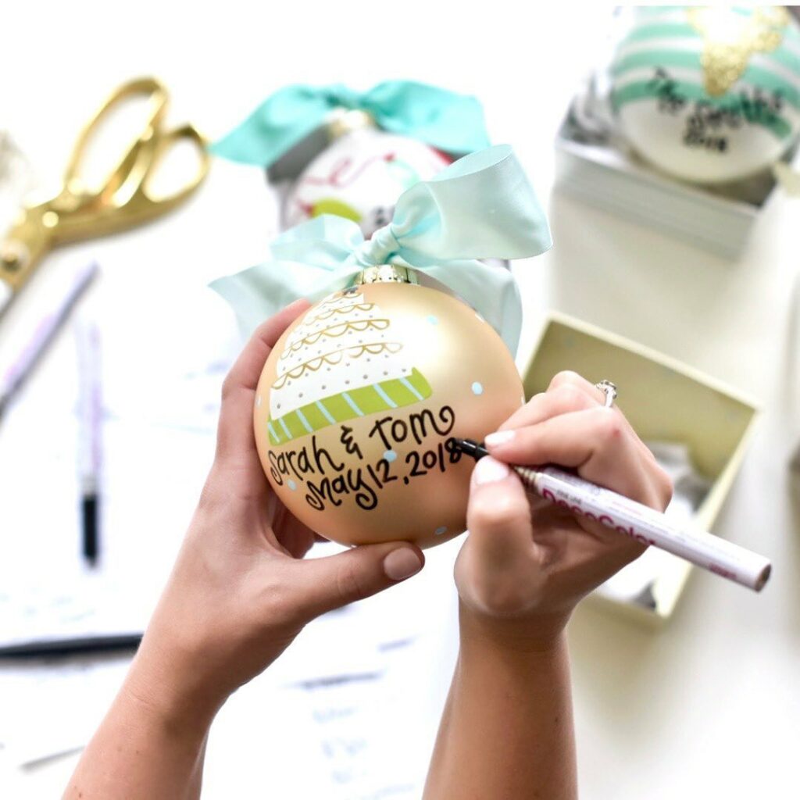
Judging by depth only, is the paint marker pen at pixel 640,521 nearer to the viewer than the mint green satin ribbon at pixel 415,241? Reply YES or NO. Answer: YES
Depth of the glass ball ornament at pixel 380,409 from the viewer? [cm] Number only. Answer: 46.8
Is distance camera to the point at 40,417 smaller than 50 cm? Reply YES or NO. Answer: NO
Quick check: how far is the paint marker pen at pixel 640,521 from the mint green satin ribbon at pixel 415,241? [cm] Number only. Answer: 15.7
